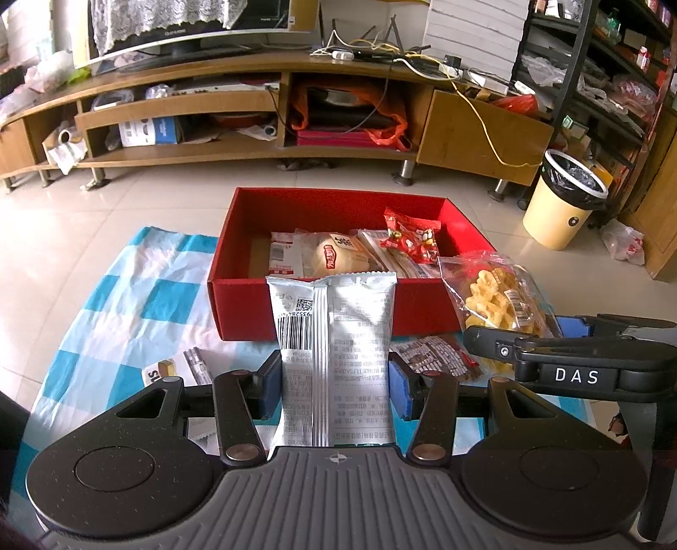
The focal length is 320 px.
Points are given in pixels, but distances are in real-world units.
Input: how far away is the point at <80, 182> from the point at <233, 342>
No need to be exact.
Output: That's roughly 1.19m.
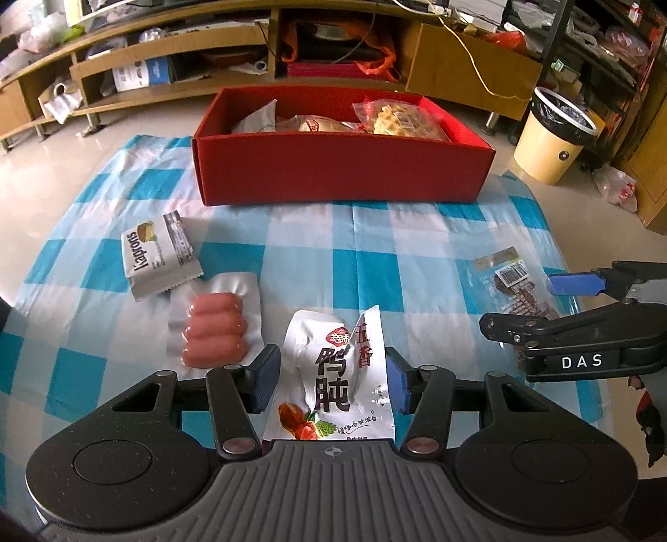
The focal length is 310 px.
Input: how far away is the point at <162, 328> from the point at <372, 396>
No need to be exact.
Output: That's roughly 0.16m.
